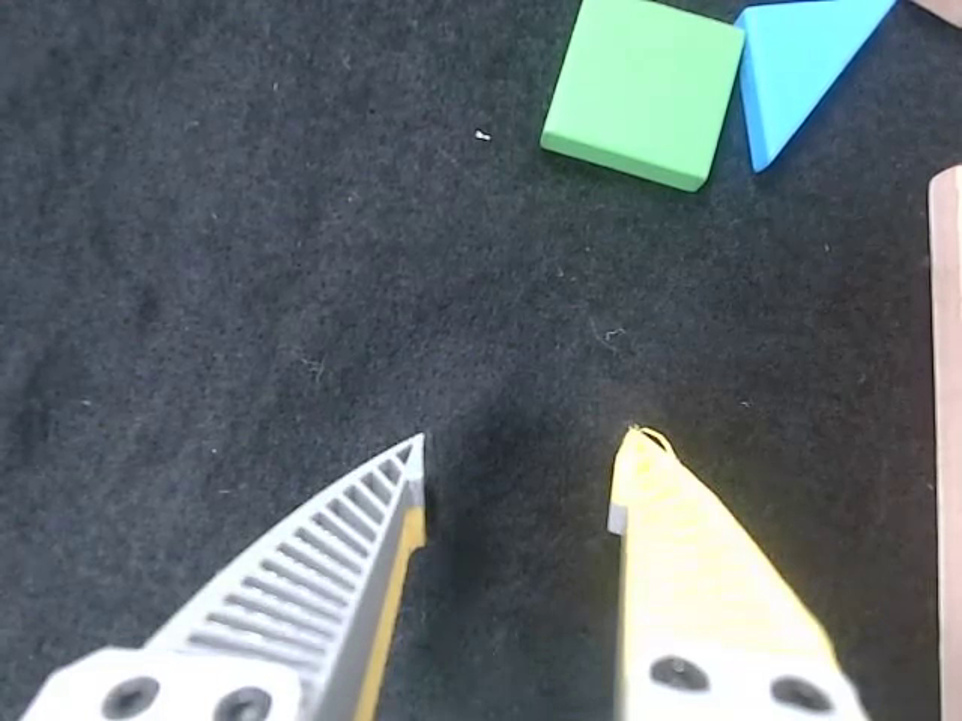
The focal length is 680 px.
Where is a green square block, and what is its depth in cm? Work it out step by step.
Position in the image: (639, 104)
Opposite edges: (564, 64), (725, 112)
Span in the image = √((725 − 564)² + (112 − 64)²) = 168 px
Physical span ≈ 3.7 cm
Depth = focal length × physical span / span in the image = 680 × 3.7 / 168 = 15.0 cm
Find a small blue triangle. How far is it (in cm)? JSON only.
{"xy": [800, 44], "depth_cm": 15.4}
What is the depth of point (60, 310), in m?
0.15
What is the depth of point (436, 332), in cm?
15.1
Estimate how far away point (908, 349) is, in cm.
15.2
